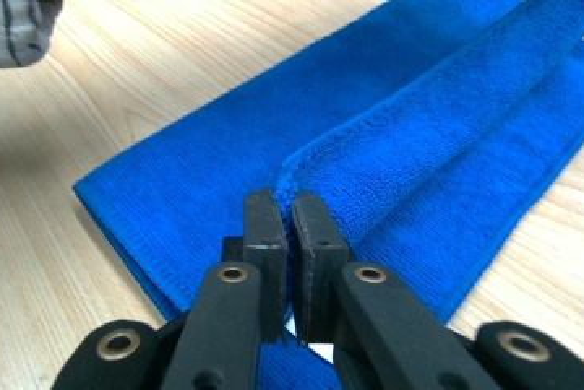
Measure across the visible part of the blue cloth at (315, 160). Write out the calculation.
Real size ~ 22.2 cm
Opposite edges: (111, 160), (566, 160)
Size in the image = 566 - 111 = 455 px
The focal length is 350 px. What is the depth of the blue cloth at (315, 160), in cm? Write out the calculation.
Distance = focal length * real size / size in the image = 350 * 22.2 / 455 = 17.1 cm
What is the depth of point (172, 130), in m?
0.18
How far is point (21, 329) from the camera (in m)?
0.14
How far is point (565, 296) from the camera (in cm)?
13.4
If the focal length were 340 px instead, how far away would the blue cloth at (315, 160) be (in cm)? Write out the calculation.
Distance = focal length * real size / size in the image = 340 * 22.2 / 455 = 16.6 cm
